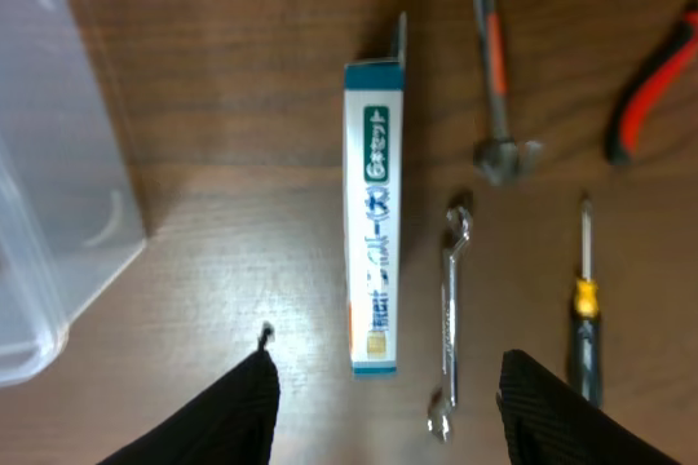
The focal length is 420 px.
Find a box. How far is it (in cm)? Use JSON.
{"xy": [374, 78], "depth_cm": 14.6}
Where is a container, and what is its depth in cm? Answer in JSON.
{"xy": [61, 238], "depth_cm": 23.5}
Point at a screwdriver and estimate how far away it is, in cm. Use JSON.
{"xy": [584, 363], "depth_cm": 26.9}
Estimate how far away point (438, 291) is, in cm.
26.2
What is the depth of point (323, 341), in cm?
26.8
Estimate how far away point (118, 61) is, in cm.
20.8
